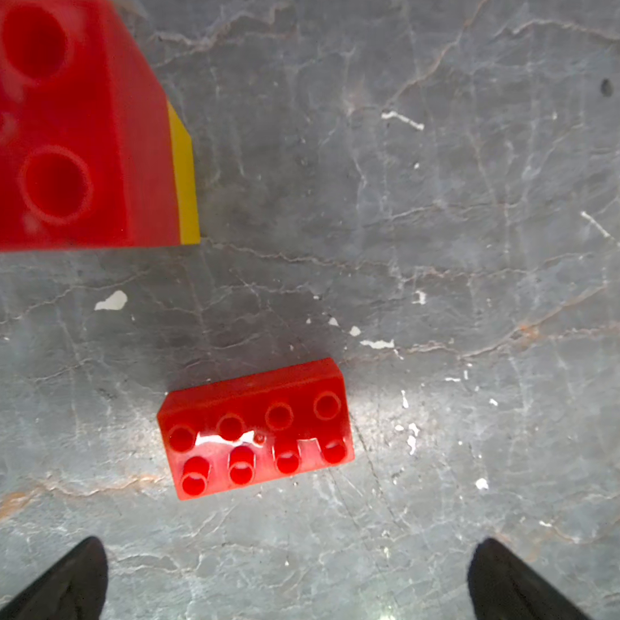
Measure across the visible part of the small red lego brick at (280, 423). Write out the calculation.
Physical size ~ 6.2 cm
Opposite edges: (164, 449), (348, 409)
Size in the image = sqrt((348 - 164)**2 + (449 - 409)**2) = 188 px
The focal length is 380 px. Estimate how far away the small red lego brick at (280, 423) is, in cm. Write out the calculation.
Depth = focal length * physical size / size in the image = 380 * 6.2 / 188 = 12.5 cm
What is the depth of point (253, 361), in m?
0.14
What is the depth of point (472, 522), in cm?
16.9
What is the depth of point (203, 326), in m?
0.14
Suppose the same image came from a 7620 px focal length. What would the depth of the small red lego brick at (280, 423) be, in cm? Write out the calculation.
Depth = focal length * physical size / size in the image = 7620 * 6.2 / 188 = 251.3 cm
